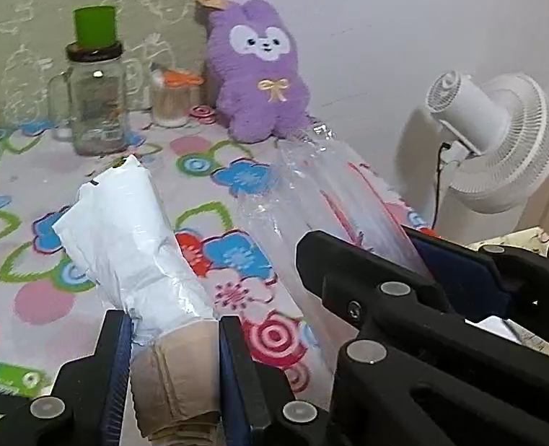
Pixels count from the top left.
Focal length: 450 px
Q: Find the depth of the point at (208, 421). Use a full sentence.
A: The scene depth at the point at (208, 421) is 9.8 cm.
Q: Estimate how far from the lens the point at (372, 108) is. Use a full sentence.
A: The range from the camera to the point at (372, 108) is 85.6 cm.
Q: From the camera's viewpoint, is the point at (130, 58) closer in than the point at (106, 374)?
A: Nope
